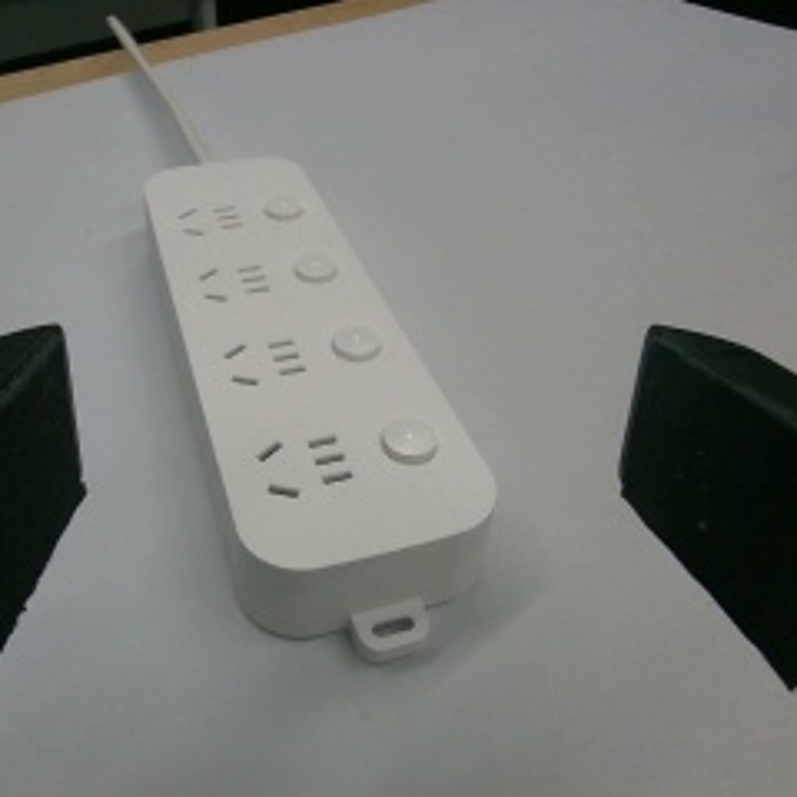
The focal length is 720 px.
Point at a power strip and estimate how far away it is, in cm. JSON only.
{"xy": [353, 476], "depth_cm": 18.6}
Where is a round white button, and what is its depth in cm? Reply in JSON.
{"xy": [406, 436], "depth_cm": 19.2}
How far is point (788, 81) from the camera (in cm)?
48.6
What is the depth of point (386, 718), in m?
0.17
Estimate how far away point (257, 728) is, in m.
0.17
